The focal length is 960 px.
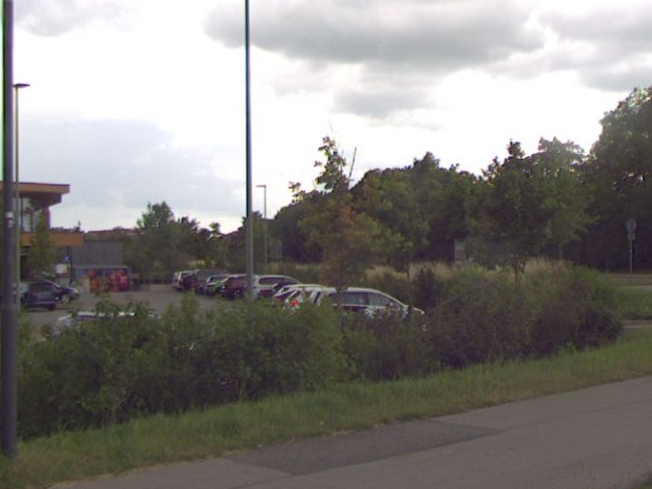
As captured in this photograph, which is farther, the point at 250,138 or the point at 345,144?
the point at 250,138

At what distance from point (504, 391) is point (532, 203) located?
71.3ft

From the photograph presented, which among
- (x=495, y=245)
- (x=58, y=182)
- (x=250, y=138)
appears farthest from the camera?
(x=58, y=182)

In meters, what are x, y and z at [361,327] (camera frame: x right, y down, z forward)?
(0.56, 1.22, 14.63)

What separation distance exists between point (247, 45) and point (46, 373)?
10707 mm

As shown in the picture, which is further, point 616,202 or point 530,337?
point 616,202

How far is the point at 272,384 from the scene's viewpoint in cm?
1197

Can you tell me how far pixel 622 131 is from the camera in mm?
76322

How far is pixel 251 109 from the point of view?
783 inches

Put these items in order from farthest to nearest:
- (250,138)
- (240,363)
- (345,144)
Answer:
(250,138), (345,144), (240,363)

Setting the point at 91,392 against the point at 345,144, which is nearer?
the point at 91,392

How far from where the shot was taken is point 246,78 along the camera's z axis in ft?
64.7

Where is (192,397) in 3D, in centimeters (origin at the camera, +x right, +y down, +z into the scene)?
(-163, 179, 1176)

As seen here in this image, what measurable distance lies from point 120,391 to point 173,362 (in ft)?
4.01

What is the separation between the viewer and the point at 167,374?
11.9m

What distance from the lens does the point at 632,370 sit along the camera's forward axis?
11412mm

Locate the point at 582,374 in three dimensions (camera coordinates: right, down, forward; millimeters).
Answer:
(2966, 1455, 10987)

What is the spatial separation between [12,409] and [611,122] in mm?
70173

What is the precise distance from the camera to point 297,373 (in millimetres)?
11705

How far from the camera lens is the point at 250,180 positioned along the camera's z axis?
19795mm

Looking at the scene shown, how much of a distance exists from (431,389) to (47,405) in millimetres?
4516

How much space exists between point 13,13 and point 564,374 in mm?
7092

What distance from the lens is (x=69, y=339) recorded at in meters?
11.0
